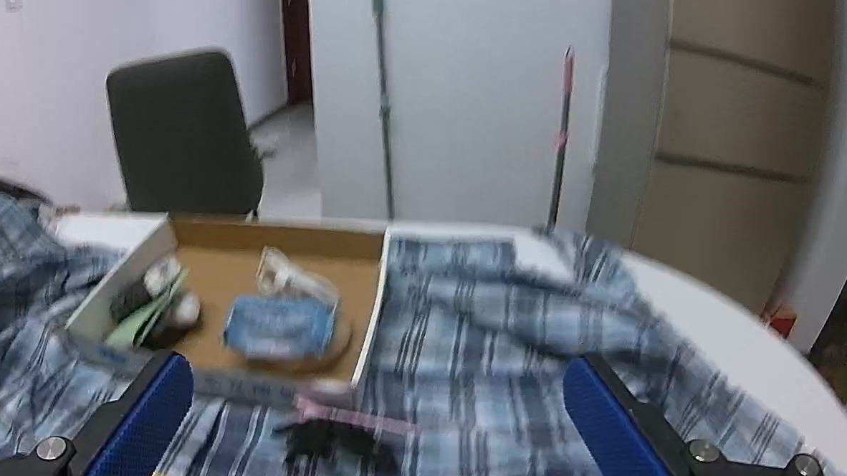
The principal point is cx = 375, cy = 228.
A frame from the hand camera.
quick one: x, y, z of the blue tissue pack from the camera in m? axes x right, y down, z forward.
(-0.078, 0.071, 0.296)
